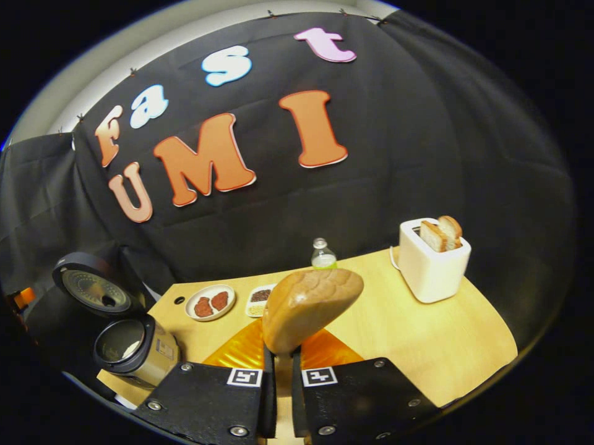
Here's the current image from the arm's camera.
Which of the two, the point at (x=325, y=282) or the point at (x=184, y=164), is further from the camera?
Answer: the point at (x=184, y=164)
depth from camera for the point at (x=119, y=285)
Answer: 29.9 cm
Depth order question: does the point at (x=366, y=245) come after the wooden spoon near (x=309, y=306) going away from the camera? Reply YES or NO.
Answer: YES
